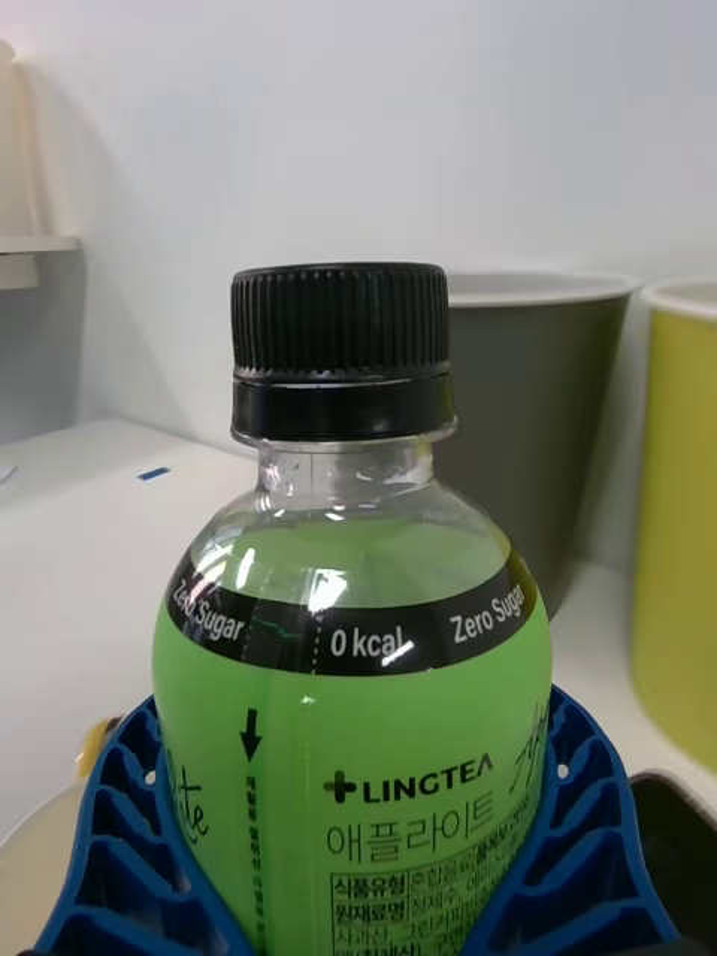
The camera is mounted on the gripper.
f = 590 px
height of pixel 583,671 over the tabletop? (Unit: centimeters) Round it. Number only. 0
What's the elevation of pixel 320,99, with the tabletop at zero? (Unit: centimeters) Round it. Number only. 38
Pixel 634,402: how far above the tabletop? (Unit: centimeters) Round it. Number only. 15
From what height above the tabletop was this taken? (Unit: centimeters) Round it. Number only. 27
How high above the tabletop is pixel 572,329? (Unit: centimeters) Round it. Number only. 22
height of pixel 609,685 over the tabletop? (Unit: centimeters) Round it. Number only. 0
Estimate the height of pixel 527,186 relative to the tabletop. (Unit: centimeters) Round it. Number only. 30
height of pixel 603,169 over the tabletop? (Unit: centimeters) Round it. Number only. 30
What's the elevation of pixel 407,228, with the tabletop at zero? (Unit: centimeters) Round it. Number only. 27
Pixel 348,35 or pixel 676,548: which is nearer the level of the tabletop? pixel 676,548
